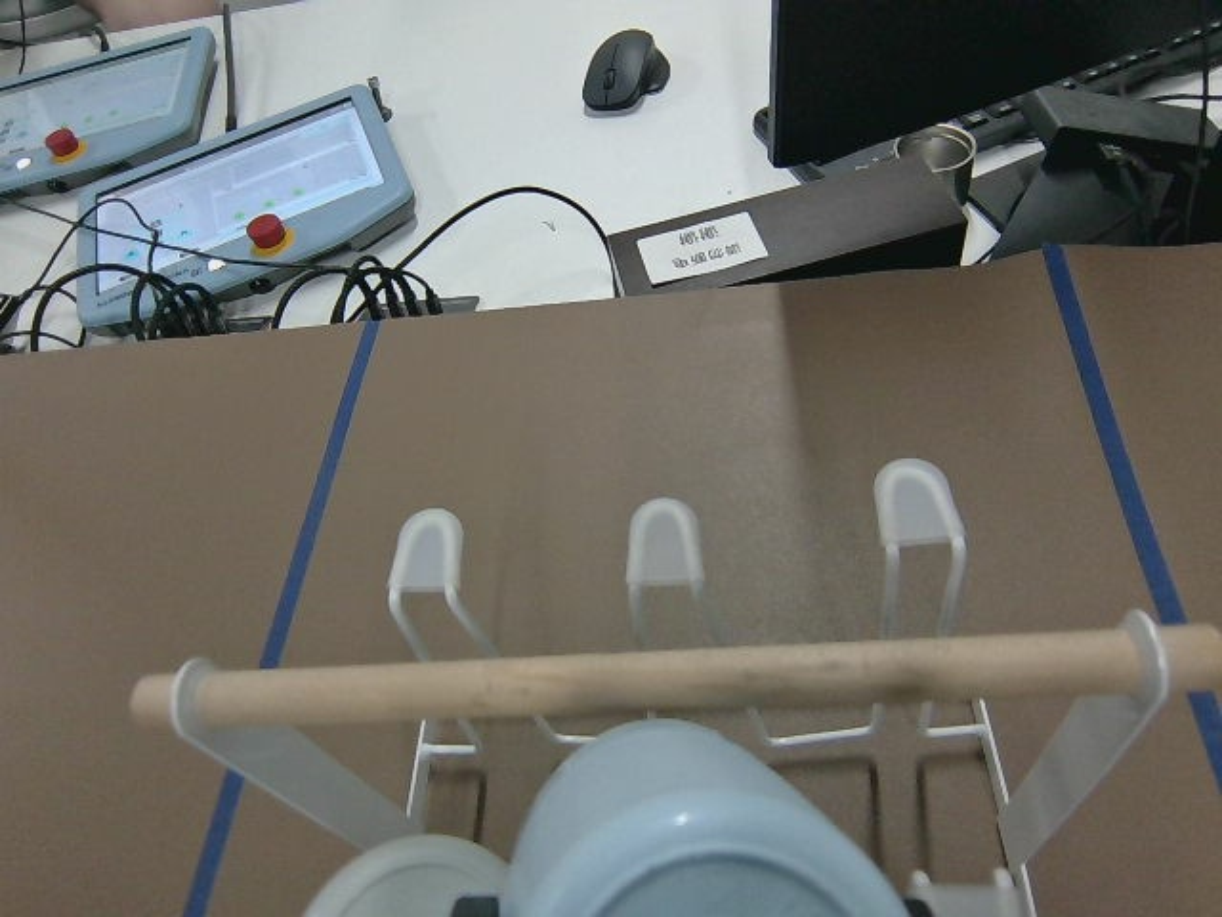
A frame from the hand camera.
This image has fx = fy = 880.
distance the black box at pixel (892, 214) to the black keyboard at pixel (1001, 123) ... 18.8cm
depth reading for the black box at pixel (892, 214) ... 58.5cm
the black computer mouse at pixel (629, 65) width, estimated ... 8.2cm
